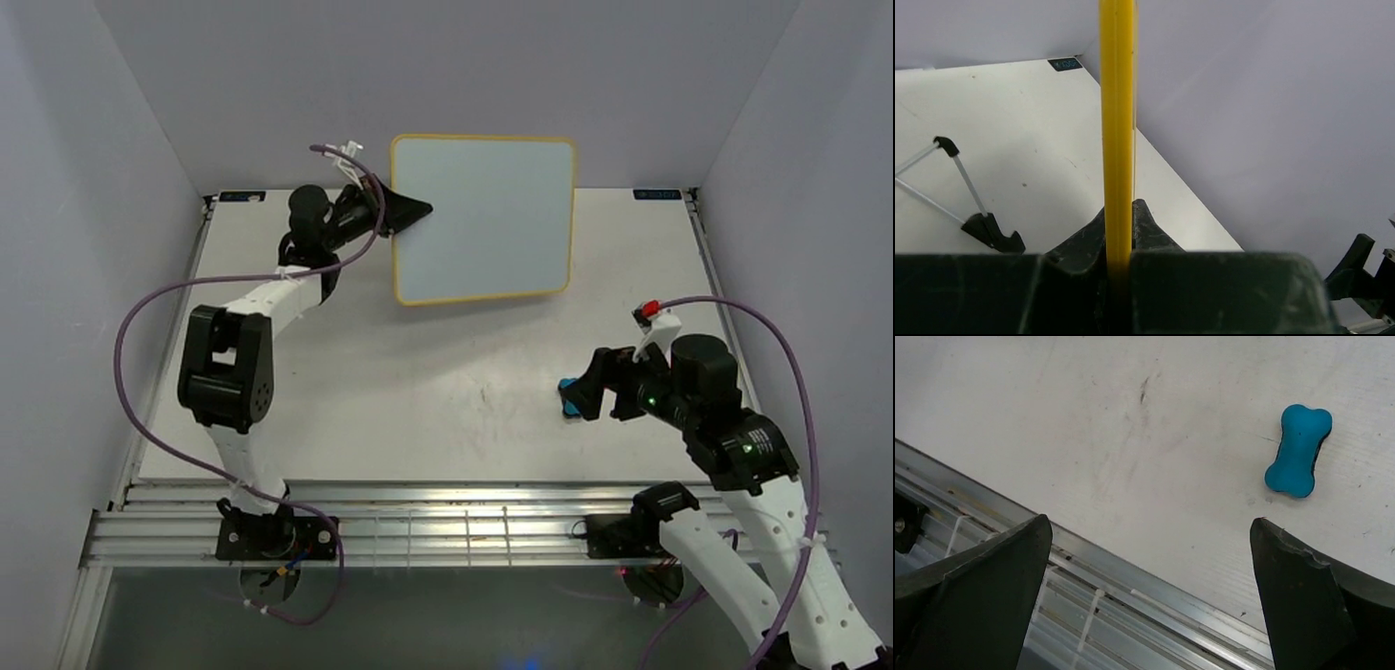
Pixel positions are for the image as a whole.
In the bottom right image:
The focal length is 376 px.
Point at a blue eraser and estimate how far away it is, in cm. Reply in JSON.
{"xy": [1299, 450], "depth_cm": 30.0}
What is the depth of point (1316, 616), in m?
0.09
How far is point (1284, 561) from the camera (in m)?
0.11
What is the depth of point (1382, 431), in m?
0.30
